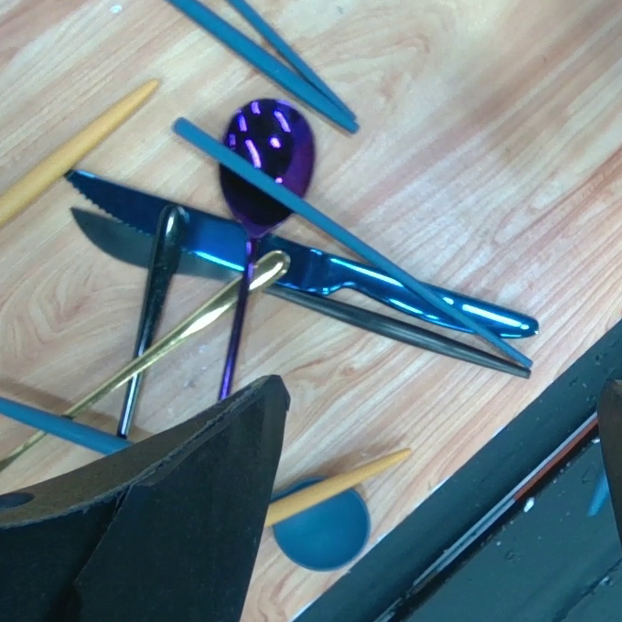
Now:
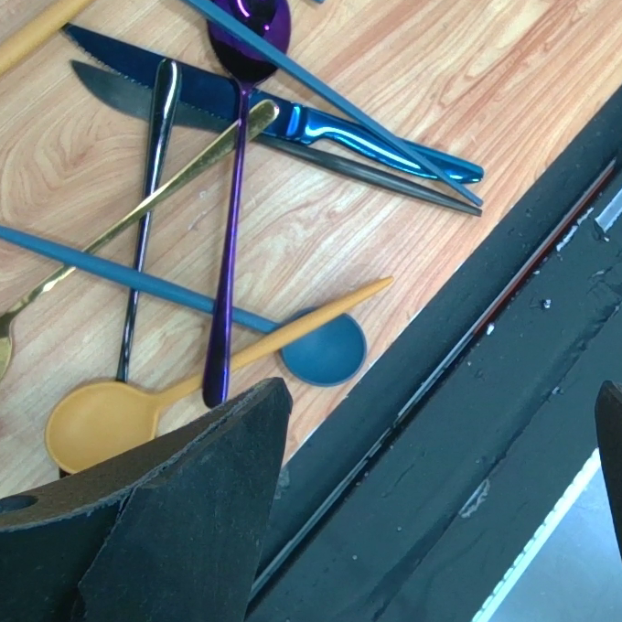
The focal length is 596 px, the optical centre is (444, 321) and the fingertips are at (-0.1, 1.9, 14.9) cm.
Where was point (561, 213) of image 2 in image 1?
out of view
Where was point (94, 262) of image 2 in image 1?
[70, 428]
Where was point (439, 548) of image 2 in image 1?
out of view
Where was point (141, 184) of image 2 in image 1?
[136, 338]
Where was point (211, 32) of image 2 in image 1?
[222, 173]
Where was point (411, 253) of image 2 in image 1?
[439, 417]
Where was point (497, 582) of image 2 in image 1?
out of view
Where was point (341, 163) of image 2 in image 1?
[361, 315]
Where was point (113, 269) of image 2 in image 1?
[89, 435]
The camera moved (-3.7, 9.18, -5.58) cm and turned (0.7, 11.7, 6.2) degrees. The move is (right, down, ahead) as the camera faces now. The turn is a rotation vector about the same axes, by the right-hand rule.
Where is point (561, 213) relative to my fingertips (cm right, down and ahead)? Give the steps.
Match in image 1: out of view, so can't triangulate
Depth ≈ 39.0 cm
Right of the camera = (x - centre x) * depth / focal length = (561 - 444) * 39.0 / 596 = 7.7 cm
Down from the camera = (y - centre y) * depth / focal length = (213 - 321) * 39.0 / 596 = -7.1 cm
Offset = (right, down, depth) - fingertips = (7.7, -7.1, 39.0) - (-0.1, 1.9, 14.9) = (7.8, -9.0, 24.1) cm
Between the fingers? no
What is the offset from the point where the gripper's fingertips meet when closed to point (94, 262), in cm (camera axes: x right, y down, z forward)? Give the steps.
Match in image 1: (70, 428)
Lens distortion: small
Without the rotation = (70, 428) rotated by (-0.7, -11.7, -6.2) degrees = (-111, 509)
Shift in y = 509 - 262 = 247 px
Pixels from centre = 509 - 321 = 188 px
Depth = (focal length * move down - pixels from centre * move ahead) / shift = (596 * 9.18 - 188 * (-5.58)) / 247 = (5471.28 - (-1049.04)) / 247 = 6520.32 / 247 = 26.4 cm
Right of the camera ≈ -15.7 cm
Down from the camera ≈ -2.7 cm
Offset = (right, down, depth) - fingertips = (-15.7, -2.7, 26.4) - (-0.1, 1.9, 14.9) = (-15.6, -4.6, 11.5) cm
Between the fingers? no
